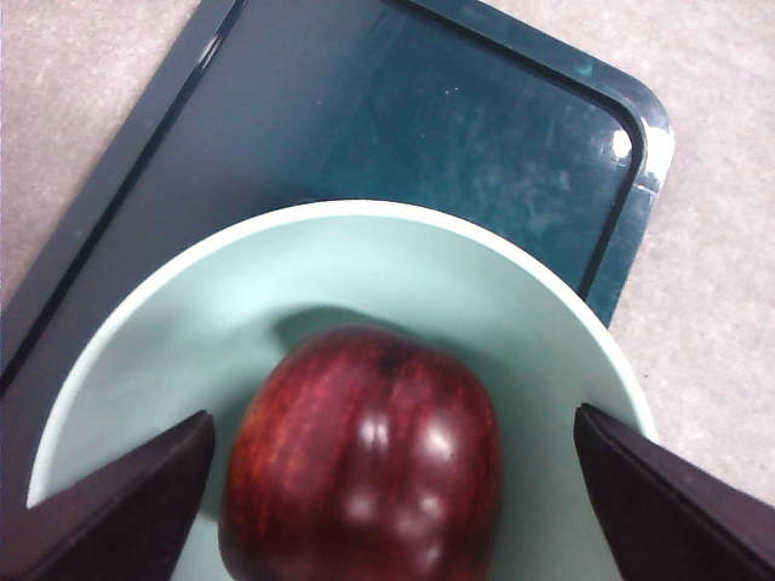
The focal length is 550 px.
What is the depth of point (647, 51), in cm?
20.4
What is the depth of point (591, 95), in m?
0.191
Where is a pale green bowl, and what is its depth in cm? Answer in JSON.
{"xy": [365, 217], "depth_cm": 12.1}
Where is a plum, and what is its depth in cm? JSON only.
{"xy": [365, 460], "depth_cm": 10.7}
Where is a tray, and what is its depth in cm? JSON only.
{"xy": [424, 109], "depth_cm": 18.7}
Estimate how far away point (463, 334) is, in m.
0.147
